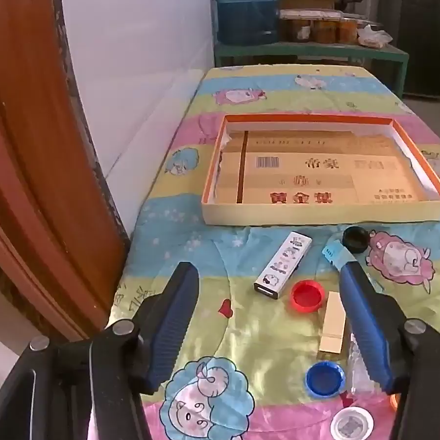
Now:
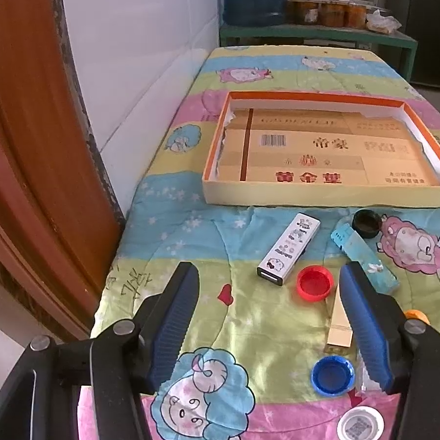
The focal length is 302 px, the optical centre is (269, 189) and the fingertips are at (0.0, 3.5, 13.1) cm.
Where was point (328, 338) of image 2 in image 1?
[320, 346]
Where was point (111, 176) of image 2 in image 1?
[116, 200]
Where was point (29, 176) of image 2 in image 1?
[40, 198]
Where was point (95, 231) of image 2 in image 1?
[102, 251]
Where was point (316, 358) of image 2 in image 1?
[309, 364]
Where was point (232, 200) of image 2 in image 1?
[229, 221]
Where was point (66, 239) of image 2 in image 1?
[76, 258]
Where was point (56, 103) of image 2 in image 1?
[64, 135]
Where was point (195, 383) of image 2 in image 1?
[199, 389]
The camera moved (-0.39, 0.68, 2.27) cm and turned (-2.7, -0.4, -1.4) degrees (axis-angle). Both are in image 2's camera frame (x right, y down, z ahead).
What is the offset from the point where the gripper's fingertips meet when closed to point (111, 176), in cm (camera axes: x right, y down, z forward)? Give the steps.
In image 1: (116, 200)
Lens distortion: too large to triangulate
Depth by eye ≈ 28.1 cm
Right of the camera ≈ -16.3 cm
Down from the camera ≈ -1.3 cm
From the fingertips = (right, down, depth) − fingertips = (-16.3, -1.3, 28.1) − (0.0, 3.5, 13.1) = (-16.3, -4.8, 15.0) cm
Between the fingers? no
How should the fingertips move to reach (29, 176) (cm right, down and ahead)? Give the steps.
In image 1: (40, 198)
Lens distortion: too large to triangulate
Depth by eye ≈ 16.5 cm
Right of the camera ≈ -17.2 cm
Down from the camera ≈ -0.9 cm
From the fingertips = (right, down, depth) − fingertips = (-17.2, -0.9, 16.5) − (0.0, 3.5, 13.1) = (-17.2, -4.4, 3.4) cm
Between the fingers? no
